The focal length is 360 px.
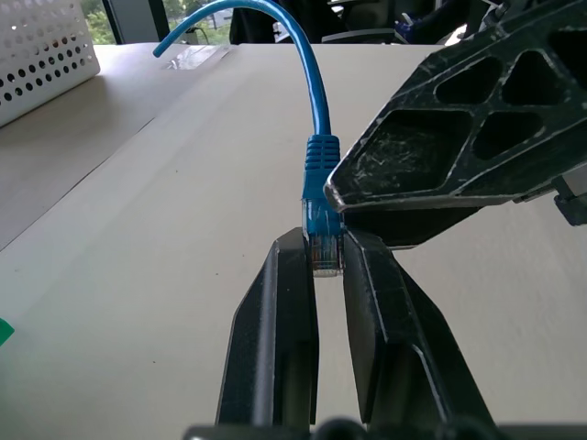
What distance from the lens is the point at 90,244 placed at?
231 millimetres

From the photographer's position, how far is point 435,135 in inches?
3.00

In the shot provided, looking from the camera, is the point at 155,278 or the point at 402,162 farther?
the point at 155,278

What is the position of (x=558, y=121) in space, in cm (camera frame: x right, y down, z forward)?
(4.7, -1.8, 6.4)

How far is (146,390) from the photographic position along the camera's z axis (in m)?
0.155

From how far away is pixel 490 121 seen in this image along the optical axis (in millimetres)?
69

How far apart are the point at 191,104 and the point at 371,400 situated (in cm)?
38.3

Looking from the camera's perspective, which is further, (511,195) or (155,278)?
(155,278)

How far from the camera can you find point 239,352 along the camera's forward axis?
0.060 m

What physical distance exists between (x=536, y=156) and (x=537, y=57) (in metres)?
0.021

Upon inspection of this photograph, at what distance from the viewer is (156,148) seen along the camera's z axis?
0.322 meters

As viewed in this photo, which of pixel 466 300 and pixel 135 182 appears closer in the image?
pixel 466 300

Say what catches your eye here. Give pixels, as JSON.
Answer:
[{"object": "blue cable", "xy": [316, 110]}]

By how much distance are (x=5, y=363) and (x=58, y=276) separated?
0.055 metres

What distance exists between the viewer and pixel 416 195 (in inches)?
2.94

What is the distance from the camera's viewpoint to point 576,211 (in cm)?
8.0

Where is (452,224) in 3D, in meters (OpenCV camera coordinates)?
(0.042, 0.001, 0.095)

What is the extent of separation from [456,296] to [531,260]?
0.051m
